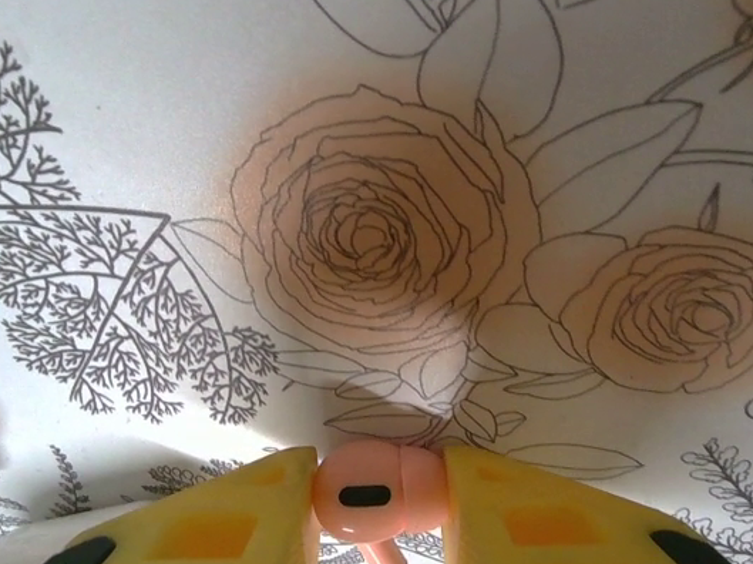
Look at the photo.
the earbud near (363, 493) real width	19 millimeters.
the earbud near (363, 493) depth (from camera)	86 millimeters.
